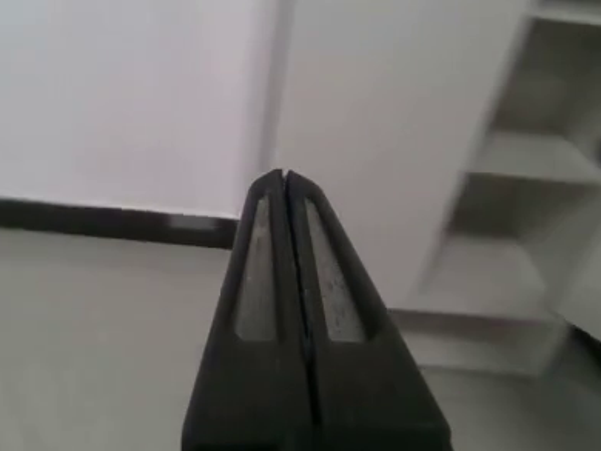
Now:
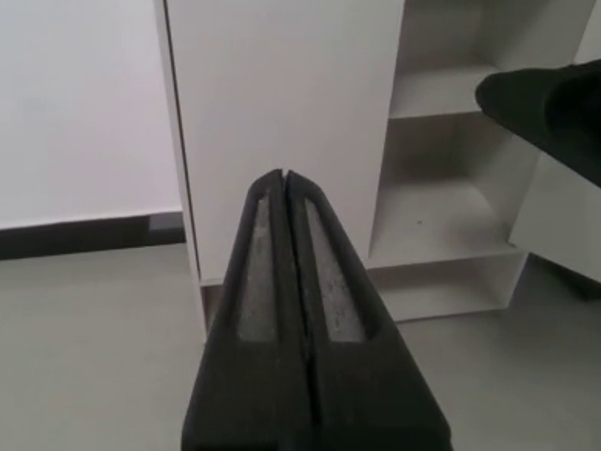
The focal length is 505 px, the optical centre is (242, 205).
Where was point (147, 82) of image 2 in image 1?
[229, 91]
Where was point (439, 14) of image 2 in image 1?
[523, 78]
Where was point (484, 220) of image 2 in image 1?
[529, 284]
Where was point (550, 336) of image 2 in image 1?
[574, 411]
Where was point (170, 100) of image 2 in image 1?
[267, 119]
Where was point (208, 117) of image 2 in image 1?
[298, 141]
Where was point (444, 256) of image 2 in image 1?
[486, 313]
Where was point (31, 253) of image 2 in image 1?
[81, 231]
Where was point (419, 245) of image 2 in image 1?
[463, 297]
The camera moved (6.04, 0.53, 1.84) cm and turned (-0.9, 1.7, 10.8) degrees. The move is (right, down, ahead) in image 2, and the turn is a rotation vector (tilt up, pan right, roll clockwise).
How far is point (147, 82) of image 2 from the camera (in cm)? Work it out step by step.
In image 1: (229, 91)
Lens distortion: small
Without the rotation = (229, 91) rotated by (0.9, -1.7, -10.8) degrees = (192, 88)
Parallax in x = 192 − 147 = 45 px
Pixels from centre = 192 − 242 = -50 px
Depth = (focal length × move right − pixels from centre × move ahead) / parallax = (505 × 6.04 − (-50) × 1.84) / 45 = (3050.2 − (-92)) / 45 = 3142.2 / 45 = 69.8 cm
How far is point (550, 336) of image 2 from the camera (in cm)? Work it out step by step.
In image 1: (574, 411)
Lens distortion: too large to triangulate
Estimated depth ≈ 71.6 cm
